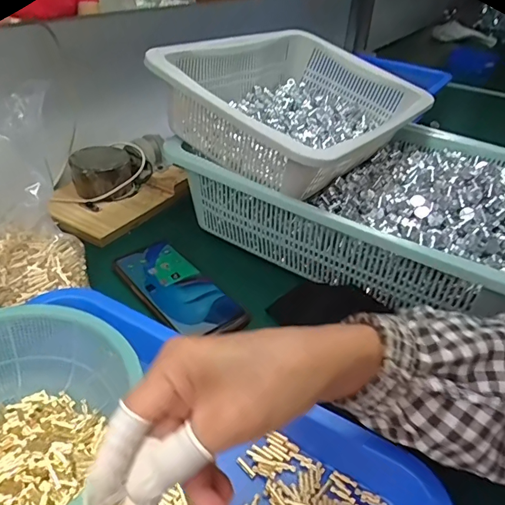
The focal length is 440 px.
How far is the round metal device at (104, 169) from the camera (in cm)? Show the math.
Edges: (70, 172), (132, 172)
True size parallel to the image plane ≈ 8.5 cm
Apparent size = 132 − 70 = 62 px
Depth = focal length × true size ÷ apparent size = 440 × 8.5 ÷ 62 = 60.3 cm
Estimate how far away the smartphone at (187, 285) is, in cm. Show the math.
Edges: (132, 253), (224, 333)
True size parallel to the image plane ≈ 13.1 cm
Apparent size = √((224 − 132)² + (333 − 253)²) = 122 px
Depth = focal length × true size ÷ apparent size = 440 × 13.1 ÷ 122 = 47.2 cm
